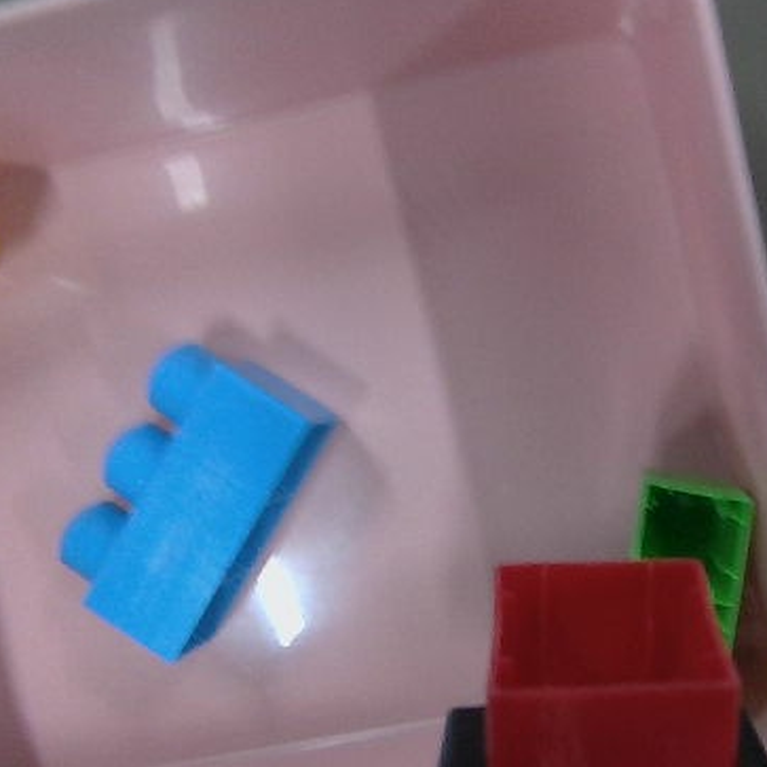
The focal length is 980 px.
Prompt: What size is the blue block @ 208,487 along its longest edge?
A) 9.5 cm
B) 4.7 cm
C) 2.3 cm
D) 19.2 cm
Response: A

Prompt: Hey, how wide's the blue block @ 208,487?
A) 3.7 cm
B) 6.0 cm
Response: B

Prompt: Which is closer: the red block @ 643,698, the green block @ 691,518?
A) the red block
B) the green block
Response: A

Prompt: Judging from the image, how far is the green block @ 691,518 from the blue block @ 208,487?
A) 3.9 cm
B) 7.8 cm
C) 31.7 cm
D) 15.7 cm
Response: D

